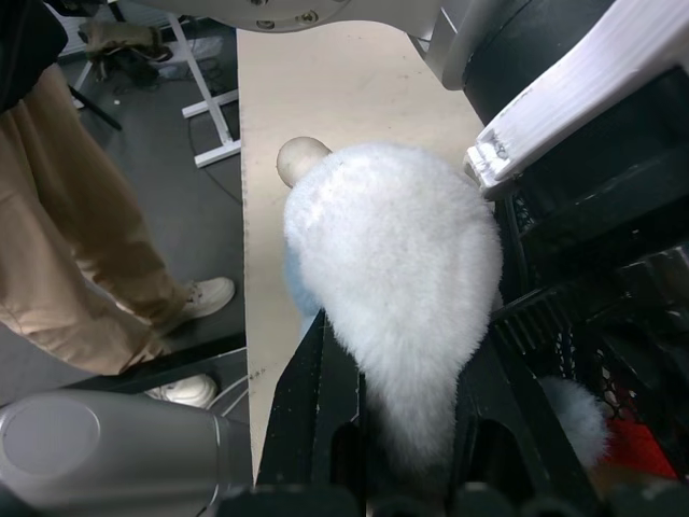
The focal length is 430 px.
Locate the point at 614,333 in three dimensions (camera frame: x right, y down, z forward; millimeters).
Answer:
(52, 14, 80)

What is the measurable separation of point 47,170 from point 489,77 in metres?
0.678

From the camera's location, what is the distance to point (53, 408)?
0.254 meters

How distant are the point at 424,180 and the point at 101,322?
78.0 cm

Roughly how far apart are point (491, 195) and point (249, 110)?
214 mm

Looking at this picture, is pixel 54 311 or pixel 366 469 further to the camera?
pixel 54 311

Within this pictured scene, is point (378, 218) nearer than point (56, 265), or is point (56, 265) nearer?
point (378, 218)

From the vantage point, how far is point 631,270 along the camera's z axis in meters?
0.072

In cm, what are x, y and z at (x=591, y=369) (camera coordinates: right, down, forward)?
(5.2, 2.3, 8.7)

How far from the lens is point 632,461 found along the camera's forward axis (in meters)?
0.084

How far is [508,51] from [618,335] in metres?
0.059

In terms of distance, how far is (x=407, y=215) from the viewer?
67mm

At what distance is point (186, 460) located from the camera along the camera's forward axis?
0.976 feet

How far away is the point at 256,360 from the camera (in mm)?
153

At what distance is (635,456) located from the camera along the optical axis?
8.3 cm

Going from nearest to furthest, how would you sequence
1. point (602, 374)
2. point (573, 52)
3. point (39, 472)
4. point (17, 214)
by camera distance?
point (573, 52) → point (602, 374) → point (39, 472) → point (17, 214)

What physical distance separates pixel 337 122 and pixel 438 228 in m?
0.189

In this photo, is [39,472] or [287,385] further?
[39,472]

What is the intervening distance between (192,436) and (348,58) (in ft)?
0.942

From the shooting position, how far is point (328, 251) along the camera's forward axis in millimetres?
69

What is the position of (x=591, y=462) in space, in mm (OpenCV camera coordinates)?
(46, 37, 76)

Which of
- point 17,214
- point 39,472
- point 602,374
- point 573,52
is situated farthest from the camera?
point 17,214

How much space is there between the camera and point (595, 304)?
7.9 cm
